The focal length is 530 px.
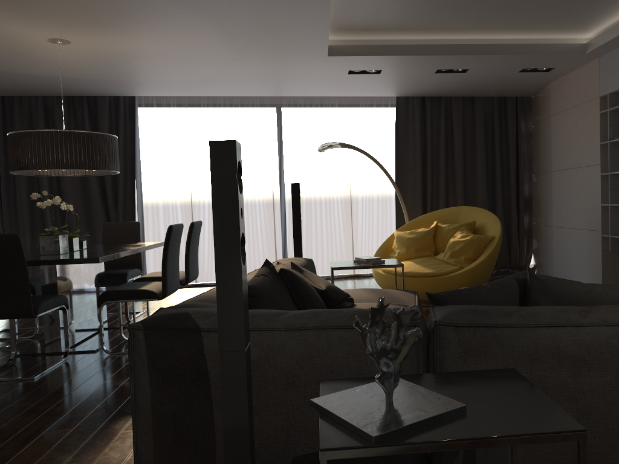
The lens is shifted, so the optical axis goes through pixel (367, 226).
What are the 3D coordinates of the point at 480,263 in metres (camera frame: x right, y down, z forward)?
(1.09, 0.36, 5.14)

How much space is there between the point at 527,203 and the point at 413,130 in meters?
2.02

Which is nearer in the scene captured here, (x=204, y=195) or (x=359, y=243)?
(x=204, y=195)

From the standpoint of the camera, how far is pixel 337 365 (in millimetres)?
1799

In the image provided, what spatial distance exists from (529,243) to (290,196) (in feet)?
11.7

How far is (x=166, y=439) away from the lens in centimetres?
185

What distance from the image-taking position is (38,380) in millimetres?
3462

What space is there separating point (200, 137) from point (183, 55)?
2.41 meters

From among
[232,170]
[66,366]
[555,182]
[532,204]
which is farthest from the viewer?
[532,204]

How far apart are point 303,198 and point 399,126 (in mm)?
1677

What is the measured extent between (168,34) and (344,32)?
158cm

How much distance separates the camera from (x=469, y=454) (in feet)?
5.80

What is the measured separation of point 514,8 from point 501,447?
3.87 m

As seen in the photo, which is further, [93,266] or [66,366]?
[93,266]

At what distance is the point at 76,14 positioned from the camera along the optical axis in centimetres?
381

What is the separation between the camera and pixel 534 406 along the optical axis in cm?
133

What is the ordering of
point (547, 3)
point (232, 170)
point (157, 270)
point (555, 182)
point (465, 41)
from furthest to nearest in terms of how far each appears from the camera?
point (157, 270) > point (555, 182) > point (465, 41) > point (547, 3) > point (232, 170)

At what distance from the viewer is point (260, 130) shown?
7.32 metres

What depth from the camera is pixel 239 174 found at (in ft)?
5.04

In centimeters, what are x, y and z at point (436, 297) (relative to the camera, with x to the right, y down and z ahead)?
(27, 28, 208)

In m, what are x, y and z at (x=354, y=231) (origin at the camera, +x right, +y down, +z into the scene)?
(-0.19, 0.06, 7.67)

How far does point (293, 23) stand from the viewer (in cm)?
415

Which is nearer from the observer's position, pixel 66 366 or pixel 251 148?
pixel 66 366
